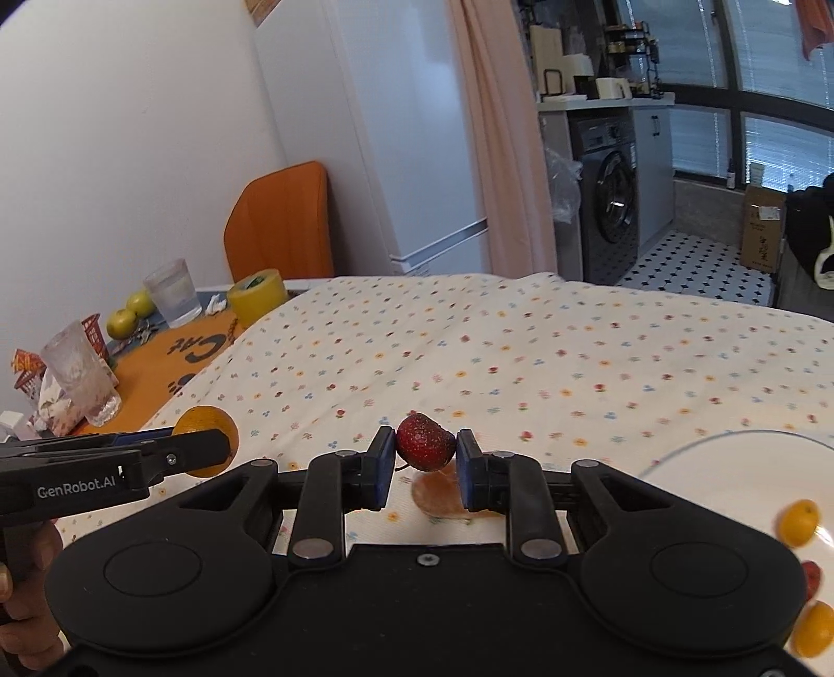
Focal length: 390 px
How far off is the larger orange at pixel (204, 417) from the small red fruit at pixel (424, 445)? roughly 0.132 m
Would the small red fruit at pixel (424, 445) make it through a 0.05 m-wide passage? yes
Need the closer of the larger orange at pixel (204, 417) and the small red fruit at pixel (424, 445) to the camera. the small red fruit
